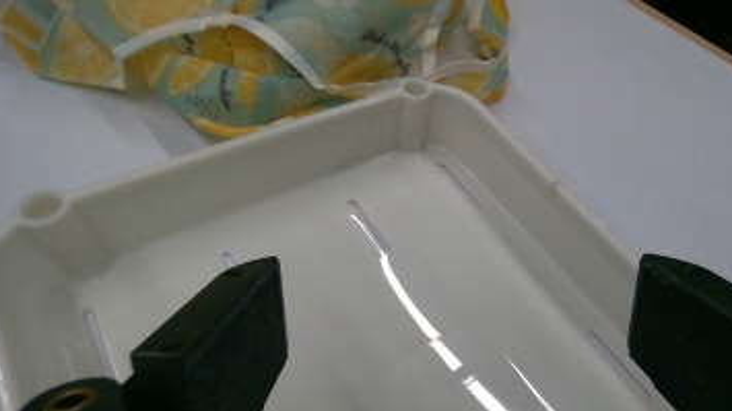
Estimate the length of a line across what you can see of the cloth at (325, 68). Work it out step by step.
Actual span ~ 26.8 cm
Edge pixels: (29, 68), (506, 68)
Apparent span = 506 - 29 = 477 px
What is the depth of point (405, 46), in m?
0.235
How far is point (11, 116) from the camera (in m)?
0.230
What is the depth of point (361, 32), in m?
0.219
